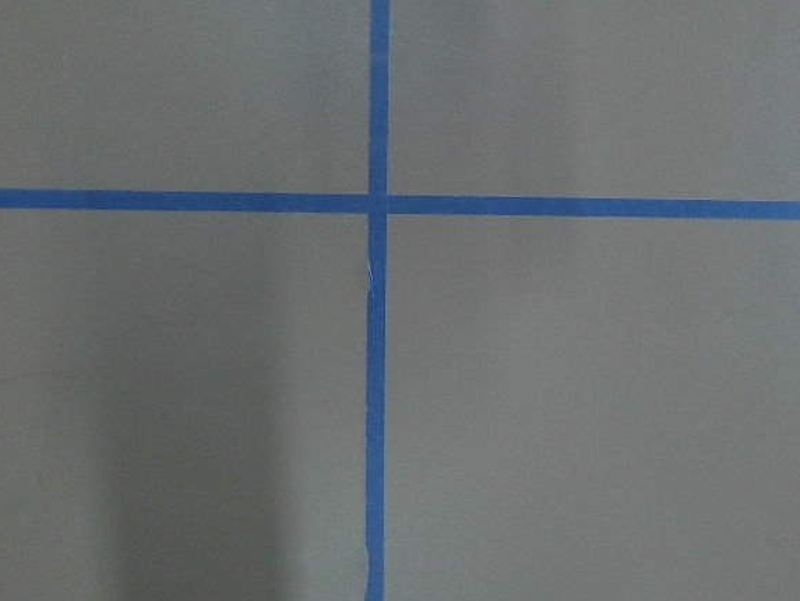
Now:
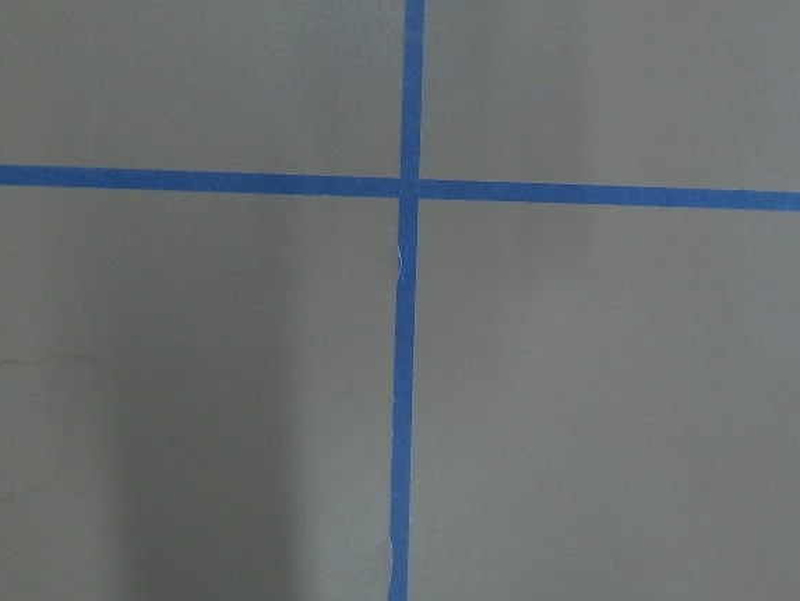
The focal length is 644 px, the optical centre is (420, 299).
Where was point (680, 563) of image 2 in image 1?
[650, 564]
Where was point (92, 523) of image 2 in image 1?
[73, 537]
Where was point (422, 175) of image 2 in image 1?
[390, 191]
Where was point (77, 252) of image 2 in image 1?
[55, 272]
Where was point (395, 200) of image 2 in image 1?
[364, 216]
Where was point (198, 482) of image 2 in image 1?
[177, 495]
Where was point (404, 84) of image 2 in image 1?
[370, 104]
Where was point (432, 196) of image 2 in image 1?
[400, 211]
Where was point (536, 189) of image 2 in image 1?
[501, 203]
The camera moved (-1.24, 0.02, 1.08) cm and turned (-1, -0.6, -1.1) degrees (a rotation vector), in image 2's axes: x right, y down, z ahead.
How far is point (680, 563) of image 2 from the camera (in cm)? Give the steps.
Match in image 1: (650, 564)
Lens distortion: small
With the camera's turn undone = (650, 564) rotated by (1, 0.6, 1.1) degrees = (651, 556)
Parallax in x = 651 - 680 = -29 px
Pixels from centre = 651 - 420 = 231 px
Depth = (focal length * move right - pixels from centre * move ahead) / parallax = (644 * (-1.24) - 231 * 1.08) / (-29) = (-798.56 - 249.48) / (-29) = -1048.04 / (-29) = 36.1 cm
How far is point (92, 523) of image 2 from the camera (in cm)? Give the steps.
Match in image 1: (73, 537)
Lens distortion: small
With the camera's turn undone = (73, 537) rotated by (1, 0.6, 1.1) degrees = (79, 516)
Parallax in x = 79 - 92 = -13 px
Pixels from centre = 79 - 420 = -341 px
Depth = (focal length * move right - pixels from centre * move ahead) / parallax = (644 * (-1.24) - (-341) * 1.08) / (-13) = (-798.56 - (-368.28)) / (-13) = -430.28 / (-13) = 33.1 cm
